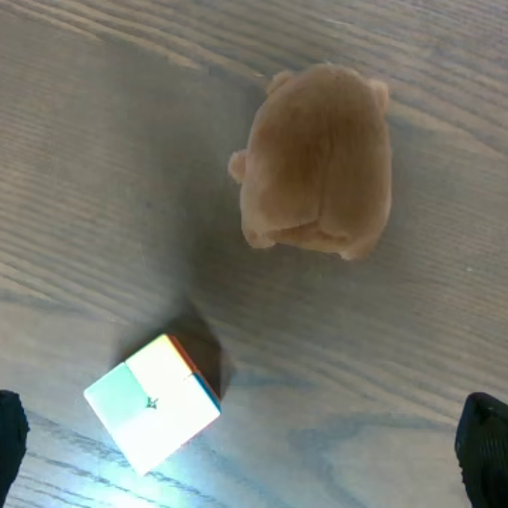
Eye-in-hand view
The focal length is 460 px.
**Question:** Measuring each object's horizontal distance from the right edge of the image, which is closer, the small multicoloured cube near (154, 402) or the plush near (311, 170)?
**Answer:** the plush

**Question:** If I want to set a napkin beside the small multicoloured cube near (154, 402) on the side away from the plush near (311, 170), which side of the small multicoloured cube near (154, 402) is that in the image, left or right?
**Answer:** left

